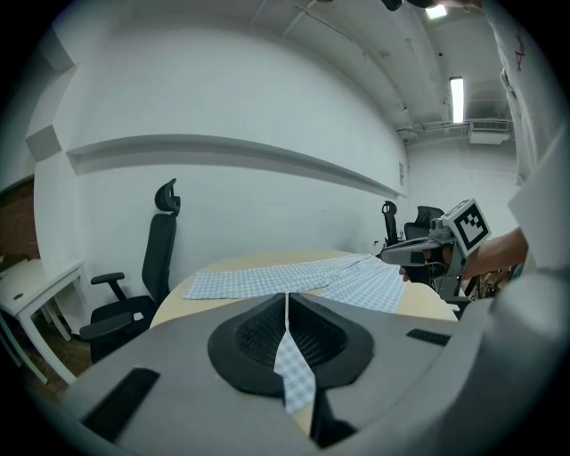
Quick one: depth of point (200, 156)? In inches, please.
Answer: 31.5
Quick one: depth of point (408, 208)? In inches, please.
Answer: 121.6
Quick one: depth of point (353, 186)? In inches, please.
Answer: 68.3
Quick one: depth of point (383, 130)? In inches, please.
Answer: 74.9
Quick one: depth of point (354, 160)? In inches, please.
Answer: 57.6
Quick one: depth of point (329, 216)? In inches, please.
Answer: 60.9
